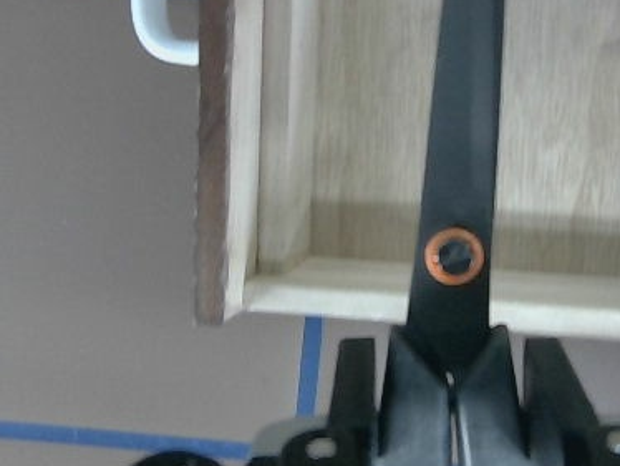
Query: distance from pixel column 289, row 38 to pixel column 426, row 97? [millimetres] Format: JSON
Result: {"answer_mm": 63}
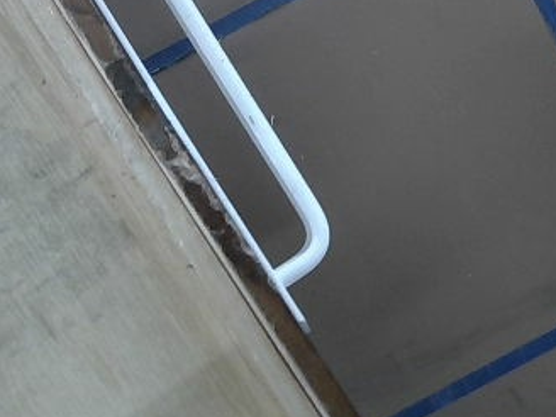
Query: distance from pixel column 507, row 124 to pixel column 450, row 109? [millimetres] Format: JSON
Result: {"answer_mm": 33}
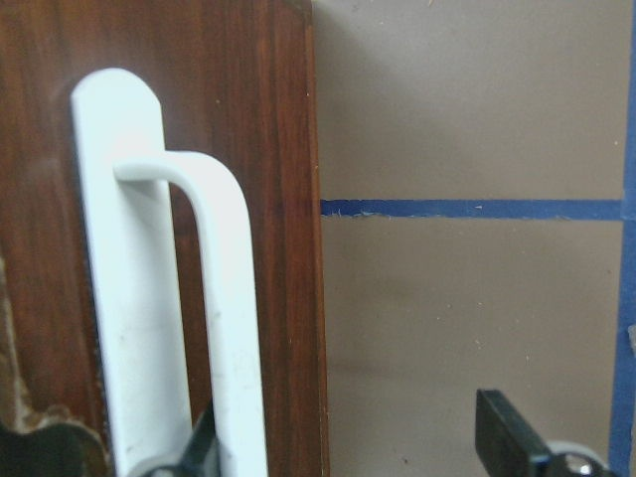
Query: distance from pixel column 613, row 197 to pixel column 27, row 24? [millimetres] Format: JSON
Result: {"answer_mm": 230}
